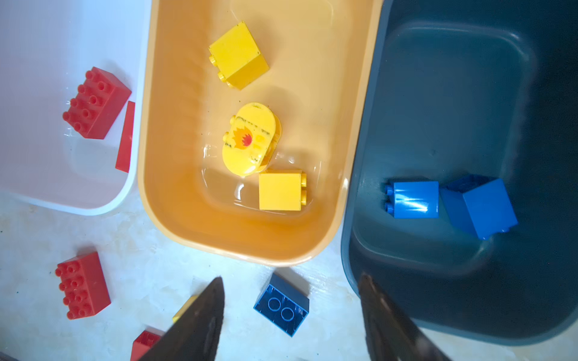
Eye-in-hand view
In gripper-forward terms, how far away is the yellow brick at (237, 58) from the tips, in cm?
roughly 14.0 centimetres
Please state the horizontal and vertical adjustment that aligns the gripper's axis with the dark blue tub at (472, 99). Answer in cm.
right by 17.1 centimetres, up by 6.0 centimetres
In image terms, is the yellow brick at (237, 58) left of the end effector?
yes
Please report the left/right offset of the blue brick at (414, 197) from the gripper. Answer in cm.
right by 11.4 centimetres
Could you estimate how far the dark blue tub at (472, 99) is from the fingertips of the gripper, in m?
roughly 0.225 metres
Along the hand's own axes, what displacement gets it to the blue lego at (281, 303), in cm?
left by 0.8 centimetres, down by 11.7 centimetres, forward by 6.6 centimetres
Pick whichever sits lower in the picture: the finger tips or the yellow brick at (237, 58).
the finger tips
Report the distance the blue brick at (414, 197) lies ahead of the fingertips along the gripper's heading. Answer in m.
roughly 0.093 metres
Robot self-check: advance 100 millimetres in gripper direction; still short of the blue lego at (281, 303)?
no
